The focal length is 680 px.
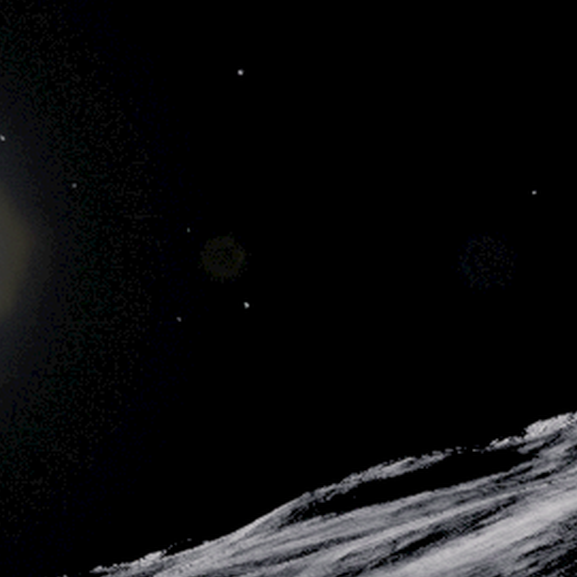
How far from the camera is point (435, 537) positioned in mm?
47757

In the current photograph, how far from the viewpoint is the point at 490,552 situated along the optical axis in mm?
32631

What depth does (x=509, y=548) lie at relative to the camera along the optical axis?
32088 millimetres

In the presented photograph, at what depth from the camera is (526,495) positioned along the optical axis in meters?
53.4
